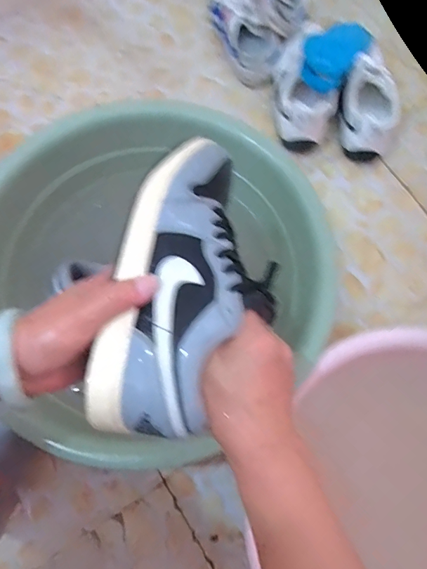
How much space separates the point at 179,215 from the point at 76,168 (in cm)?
31.1

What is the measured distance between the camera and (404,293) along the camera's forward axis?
0.64m

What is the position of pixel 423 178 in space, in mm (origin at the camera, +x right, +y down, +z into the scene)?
(357, -180, 697)

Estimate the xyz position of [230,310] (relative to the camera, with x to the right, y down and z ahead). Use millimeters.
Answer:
(13, 19, 301)

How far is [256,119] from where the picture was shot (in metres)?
0.73

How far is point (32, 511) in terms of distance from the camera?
21.36 inches

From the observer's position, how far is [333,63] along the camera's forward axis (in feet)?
2.06

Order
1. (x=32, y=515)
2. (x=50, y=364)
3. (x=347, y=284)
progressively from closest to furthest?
(x=50, y=364)
(x=32, y=515)
(x=347, y=284)

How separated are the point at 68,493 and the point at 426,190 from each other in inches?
28.52

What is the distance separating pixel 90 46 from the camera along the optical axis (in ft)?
2.49

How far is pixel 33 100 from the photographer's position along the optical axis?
734 mm

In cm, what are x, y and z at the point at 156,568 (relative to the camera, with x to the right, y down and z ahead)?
(-7.5, 37.7, 54.3)

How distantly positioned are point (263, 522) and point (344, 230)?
0.51 meters

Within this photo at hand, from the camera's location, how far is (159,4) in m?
0.79

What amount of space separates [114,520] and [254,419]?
15.55 inches

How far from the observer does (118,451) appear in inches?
17.50

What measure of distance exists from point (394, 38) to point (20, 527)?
0.98 metres

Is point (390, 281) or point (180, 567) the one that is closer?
point (180, 567)

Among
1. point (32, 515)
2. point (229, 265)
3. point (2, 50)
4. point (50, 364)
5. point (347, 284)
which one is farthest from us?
point (2, 50)

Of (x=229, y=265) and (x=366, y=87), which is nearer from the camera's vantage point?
(x=229, y=265)

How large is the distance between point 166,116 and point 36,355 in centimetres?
39.3

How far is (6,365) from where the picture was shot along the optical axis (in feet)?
0.91
